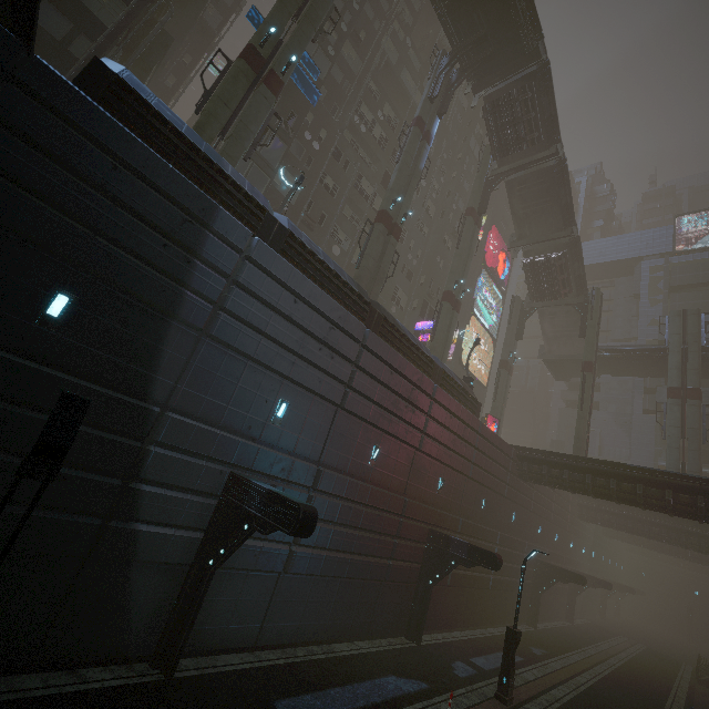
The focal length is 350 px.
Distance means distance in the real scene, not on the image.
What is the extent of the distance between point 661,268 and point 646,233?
367 inches

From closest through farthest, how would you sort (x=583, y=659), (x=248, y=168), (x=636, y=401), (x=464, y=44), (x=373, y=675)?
(x=373, y=675)
(x=248, y=168)
(x=583, y=659)
(x=464, y=44)
(x=636, y=401)

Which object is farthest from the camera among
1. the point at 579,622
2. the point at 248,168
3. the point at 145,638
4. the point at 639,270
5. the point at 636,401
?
the point at 639,270

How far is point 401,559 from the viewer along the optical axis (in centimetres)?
1672

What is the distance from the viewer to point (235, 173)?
469 inches

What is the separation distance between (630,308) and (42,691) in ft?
222

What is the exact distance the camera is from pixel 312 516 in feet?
27.4

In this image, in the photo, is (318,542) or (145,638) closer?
(145,638)

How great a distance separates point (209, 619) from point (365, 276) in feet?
57.2

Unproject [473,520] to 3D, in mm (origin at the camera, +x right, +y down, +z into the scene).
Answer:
(7669, 10665, 22828)

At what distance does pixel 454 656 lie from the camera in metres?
16.6

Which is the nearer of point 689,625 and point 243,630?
point 243,630

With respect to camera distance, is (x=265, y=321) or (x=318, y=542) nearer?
(x=265, y=321)

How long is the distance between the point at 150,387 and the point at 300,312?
532cm

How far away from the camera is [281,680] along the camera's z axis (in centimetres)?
1029

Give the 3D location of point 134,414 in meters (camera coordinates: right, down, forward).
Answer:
(-5.52, 1.52, 8.91)

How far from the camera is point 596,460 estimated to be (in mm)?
22984

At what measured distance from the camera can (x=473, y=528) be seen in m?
21.9

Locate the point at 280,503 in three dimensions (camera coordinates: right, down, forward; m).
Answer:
(-1.81, 3.65, 8.69)

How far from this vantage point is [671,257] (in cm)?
4984

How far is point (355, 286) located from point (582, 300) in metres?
29.8

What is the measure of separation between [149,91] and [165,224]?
422 cm

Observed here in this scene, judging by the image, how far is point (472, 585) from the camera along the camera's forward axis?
21.7 meters
